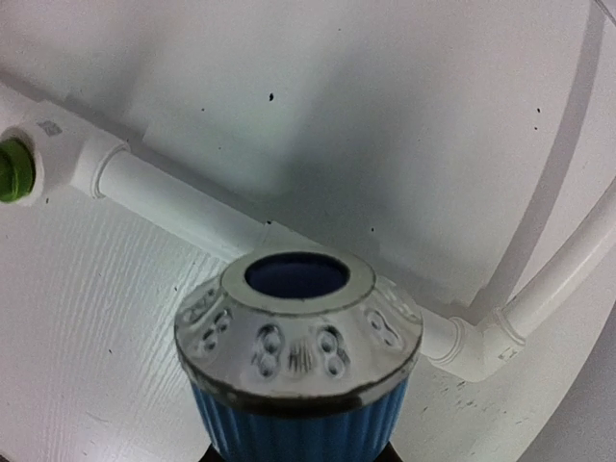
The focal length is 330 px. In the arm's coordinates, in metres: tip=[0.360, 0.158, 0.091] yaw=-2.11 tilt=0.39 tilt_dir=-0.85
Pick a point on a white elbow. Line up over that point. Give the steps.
White elbow: pixel (481, 341)
Where the gripper would land: (284, 306)
Offset right in the picture ≈ 0.115 m
Offset up in the picture ≈ -0.022 m
Picture right, in the arm's axes = (cos(yaw), sin(yaw)) = (cos(-2.11), sin(-2.11)) = (-0.513, -0.858)
Picture up, in the arm's axes = (-sin(yaw), cos(yaw)) = (0.858, -0.513)
Move = offset right × picture right + offset up × picture up = 0.115 × (-0.513, -0.858) + (-0.022) × (0.858, -0.513) = (-0.078, -0.087) m
Target = tip + move = (0.360, 0.158) + (-0.078, -0.087) = (0.282, 0.071) m
Distance to move = √((-0.078)² + (-0.087)²) = 0.117 m
Lined up before the move (within 0.02 m)? 0.117 ≥ 0.02, so no
